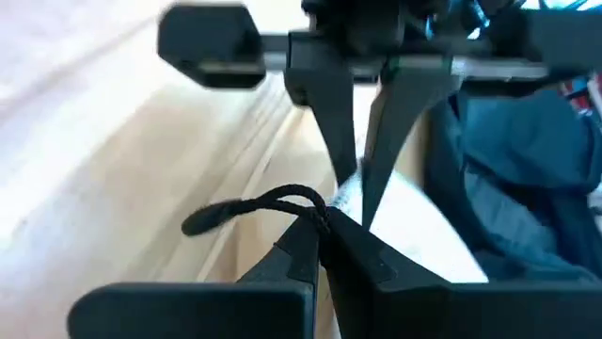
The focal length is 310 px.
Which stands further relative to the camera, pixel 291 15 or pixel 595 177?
pixel 595 177

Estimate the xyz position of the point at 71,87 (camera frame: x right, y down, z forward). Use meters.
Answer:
(-0.130, -0.047, 0.170)

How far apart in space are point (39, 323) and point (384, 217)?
16.4cm

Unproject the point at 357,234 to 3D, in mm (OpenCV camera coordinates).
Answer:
(15, 17, 81)

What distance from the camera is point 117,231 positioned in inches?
6.33

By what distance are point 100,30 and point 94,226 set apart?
0.12 m

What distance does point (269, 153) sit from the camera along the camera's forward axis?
9.49 inches

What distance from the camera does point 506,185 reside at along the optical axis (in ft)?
1.60

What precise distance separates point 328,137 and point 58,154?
13.9 centimetres

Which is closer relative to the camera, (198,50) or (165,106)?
(198,50)

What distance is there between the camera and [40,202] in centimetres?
14.6

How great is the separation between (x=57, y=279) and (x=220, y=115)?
136 millimetres

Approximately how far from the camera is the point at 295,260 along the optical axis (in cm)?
6.6

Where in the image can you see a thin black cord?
(249, 209)

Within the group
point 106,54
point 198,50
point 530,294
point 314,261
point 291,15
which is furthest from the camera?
point 291,15

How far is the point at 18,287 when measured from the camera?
132 mm

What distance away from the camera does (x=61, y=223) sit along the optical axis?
5.82 inches

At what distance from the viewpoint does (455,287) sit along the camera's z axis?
3.5cm
